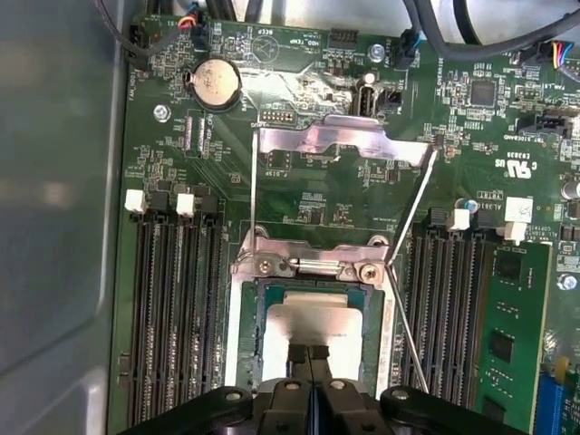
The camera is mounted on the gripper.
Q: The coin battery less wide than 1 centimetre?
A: No.
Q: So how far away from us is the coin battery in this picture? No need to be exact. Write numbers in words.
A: Sixteen centimetres.
